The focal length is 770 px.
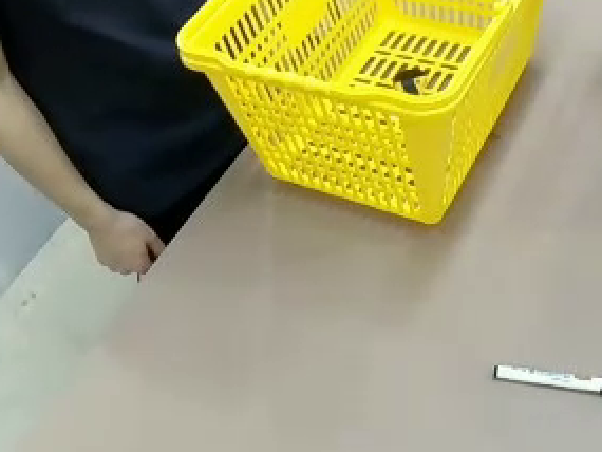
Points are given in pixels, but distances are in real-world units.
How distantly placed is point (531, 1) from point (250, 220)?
34.6 centimetres

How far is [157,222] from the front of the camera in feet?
3.299

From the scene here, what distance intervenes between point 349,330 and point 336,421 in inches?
3.34

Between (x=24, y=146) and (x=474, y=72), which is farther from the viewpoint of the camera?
(x=24, y=146)

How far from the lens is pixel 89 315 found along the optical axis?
1.875 metres

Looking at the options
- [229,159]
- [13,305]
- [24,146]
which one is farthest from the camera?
[13,305]

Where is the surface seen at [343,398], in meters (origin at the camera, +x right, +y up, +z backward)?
(0.034, -0.140, -0.611)

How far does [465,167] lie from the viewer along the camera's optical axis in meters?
0.692

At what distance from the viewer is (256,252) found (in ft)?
2.371

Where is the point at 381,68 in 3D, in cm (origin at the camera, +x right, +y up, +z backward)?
(9.0, 17.9, -85.1)

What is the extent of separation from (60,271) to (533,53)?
4.958ft

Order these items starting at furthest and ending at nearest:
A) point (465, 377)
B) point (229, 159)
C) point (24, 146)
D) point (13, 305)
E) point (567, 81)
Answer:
point (13, 305) → point (229, 159) → point (24, 146) → point (567, 81) → point (465, 377)

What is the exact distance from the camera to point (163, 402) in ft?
2.100

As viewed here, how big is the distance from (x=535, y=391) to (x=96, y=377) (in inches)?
15.14

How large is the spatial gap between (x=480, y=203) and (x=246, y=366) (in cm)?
26.6

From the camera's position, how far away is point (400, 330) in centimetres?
64.0

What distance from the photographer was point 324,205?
74.2 centimetres

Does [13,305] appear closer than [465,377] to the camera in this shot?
No

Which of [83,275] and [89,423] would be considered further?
[83,275]

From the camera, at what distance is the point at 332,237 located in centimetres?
71.7

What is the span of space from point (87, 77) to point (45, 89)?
0.181 feet

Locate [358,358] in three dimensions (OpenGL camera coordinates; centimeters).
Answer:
(4.7, -11.0, -63.2)

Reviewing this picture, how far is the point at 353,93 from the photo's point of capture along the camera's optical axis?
0.558 m
